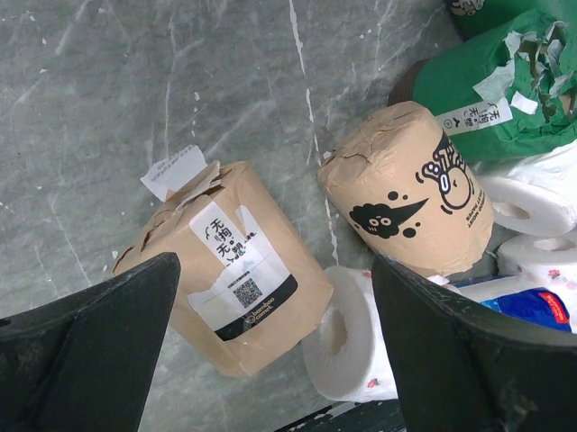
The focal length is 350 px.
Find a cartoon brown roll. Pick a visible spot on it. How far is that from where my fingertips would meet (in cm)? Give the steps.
Where the fingertips would meet: pixel (290, 262), depth: about 14.9 cm
Cartoon brown roll: pixel (398, 177), depth: about 25.5 cm
Ahead = object depth - fingertip depth = 25.5 - 14.9 = 10.6 cm
Right of the fingertips: about 7.9 cm
Down from the fingertips: about -4.8 cm
Distance = sqrt(ahead^2 + right^2 + down^2) = sqrt(10.6^2 + 7.9^2 + (-4.8)^2) = 14.1 cm
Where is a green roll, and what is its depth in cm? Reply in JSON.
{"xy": [498, 89], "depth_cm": 24.8}
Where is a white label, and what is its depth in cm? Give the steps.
Pixel: (483, 114)
Edges: (471, 105), (478, 129)
Size in the image = sqrt((478 - 471)^2 + (129 - 105)^2) = 25 px
Real size: about 1.9 cm
Distance from the camera = focal length * real size / size in the image = 350 * 1.9 / 25 = 26.6 cm
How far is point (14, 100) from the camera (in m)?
0.246
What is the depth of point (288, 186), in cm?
32.7
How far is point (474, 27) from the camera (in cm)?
34.8
